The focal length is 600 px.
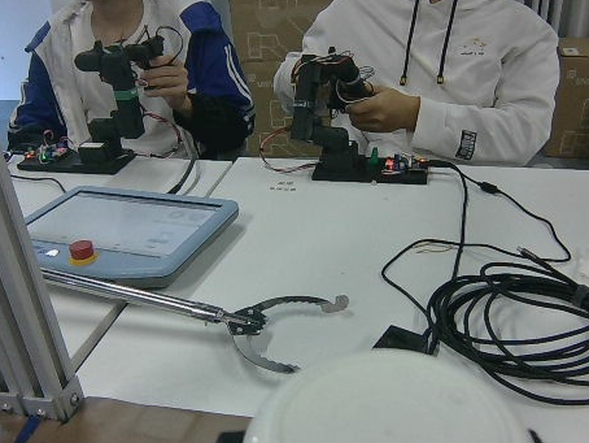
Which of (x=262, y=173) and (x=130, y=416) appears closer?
(x=130, y=416)

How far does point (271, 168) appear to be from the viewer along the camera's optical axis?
1.094 m

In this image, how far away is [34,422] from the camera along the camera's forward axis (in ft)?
1.581

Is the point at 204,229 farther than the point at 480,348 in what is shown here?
Yes

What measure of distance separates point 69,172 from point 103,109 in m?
0.352

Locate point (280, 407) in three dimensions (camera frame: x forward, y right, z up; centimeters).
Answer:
(12.4, -0.3, -3.8)

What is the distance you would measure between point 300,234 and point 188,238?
16.2cm

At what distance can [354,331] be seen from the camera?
680 mm

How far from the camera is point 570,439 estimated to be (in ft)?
1.729

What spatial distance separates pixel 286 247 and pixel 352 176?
0.236 meters

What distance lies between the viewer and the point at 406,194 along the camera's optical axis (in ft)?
3.193

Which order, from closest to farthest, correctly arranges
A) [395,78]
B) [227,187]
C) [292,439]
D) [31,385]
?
[292,439] < [31,385] < [227,187] < [395,78]

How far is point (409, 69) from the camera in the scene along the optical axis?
1265 millimetres

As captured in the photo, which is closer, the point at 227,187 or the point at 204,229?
the point at 204,229

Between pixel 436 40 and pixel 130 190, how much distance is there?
0.688 m

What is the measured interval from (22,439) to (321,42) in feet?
3.574

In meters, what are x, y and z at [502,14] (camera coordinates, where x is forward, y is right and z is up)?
(1.266, 0.440, 0.436)

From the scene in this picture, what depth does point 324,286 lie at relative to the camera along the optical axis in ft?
2.496

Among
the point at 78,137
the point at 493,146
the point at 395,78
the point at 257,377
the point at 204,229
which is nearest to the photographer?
the point at 257,377

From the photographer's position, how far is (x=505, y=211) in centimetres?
90.4

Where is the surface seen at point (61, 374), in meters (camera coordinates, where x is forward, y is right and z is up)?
(0.484, -0.184, -0.121)

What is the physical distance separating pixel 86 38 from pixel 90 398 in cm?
110.1

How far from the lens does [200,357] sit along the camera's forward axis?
660mm
